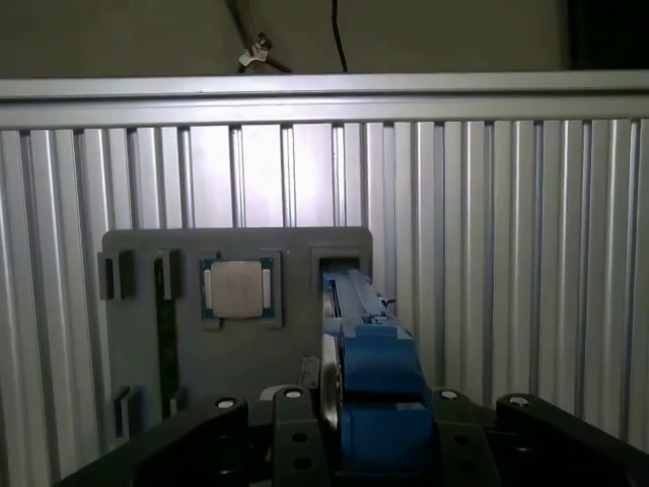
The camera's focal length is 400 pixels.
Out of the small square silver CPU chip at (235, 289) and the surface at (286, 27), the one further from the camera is the surface at (286, 27).
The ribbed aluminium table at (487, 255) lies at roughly 33 cm from the camera.
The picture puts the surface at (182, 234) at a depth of 30 cm.
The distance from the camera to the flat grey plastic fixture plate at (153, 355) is 30 cm.
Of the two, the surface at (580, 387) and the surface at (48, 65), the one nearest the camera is the surface at (580, 387).
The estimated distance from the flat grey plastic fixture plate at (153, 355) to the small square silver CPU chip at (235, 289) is 8 cm.
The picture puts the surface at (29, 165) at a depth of 31 cm.
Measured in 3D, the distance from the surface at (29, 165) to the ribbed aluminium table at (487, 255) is 37 cm.
